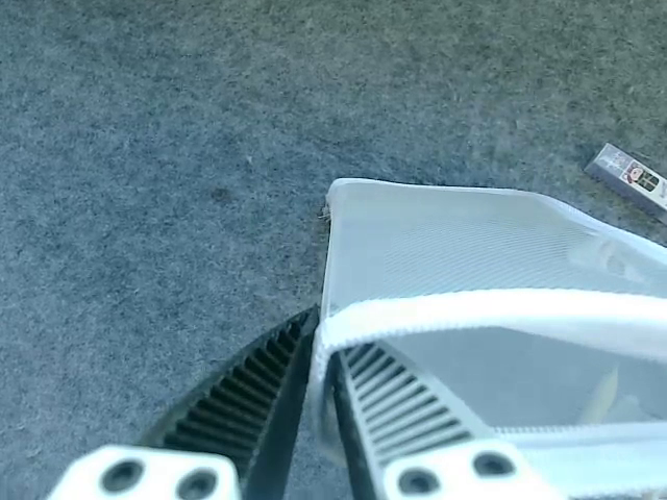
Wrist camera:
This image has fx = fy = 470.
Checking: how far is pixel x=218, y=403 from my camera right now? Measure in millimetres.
96

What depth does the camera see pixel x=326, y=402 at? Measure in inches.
4.6

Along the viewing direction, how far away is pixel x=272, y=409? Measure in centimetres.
9.8

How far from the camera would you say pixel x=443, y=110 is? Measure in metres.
0.306

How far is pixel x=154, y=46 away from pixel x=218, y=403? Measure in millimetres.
311

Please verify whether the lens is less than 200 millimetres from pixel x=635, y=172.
no

